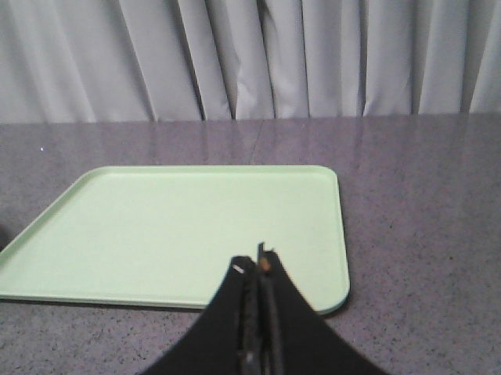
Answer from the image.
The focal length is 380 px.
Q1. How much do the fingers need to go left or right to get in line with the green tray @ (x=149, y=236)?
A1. I'd say 12.1 centimeters to the left.

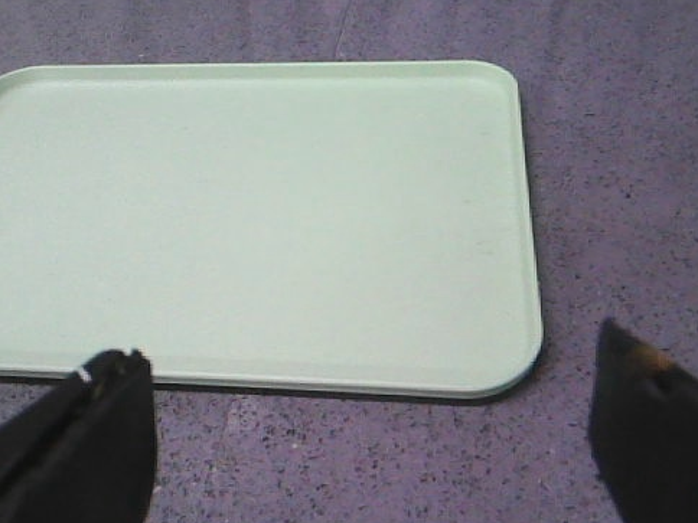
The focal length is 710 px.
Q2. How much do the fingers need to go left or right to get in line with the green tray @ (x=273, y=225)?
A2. I'd say 4.8 centimeters to the left.

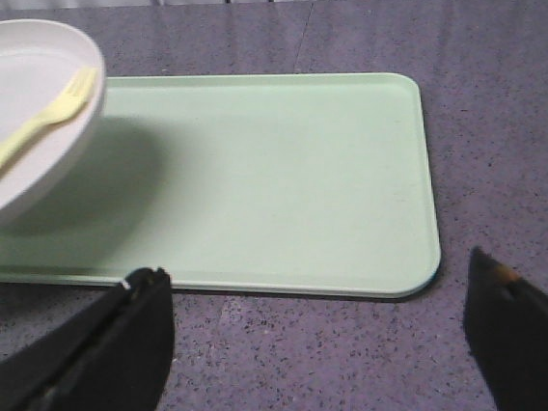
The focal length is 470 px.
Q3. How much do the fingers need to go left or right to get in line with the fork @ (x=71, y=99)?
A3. I'd say 17.7 centimeters to the left.

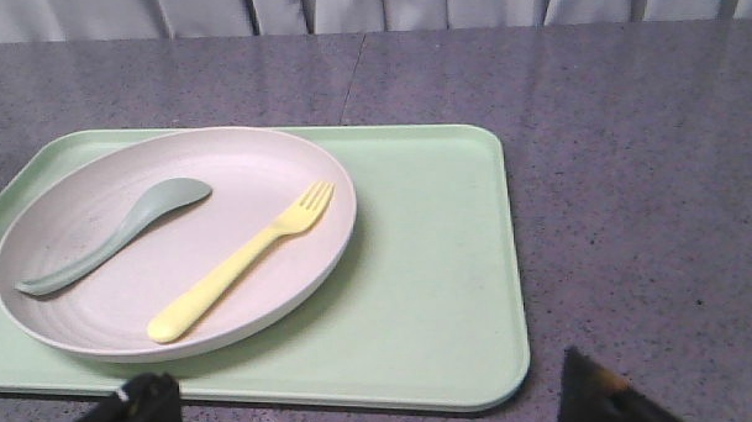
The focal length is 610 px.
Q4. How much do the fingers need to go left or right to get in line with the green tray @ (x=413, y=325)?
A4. I'd say 2.9 centimeters to the right.

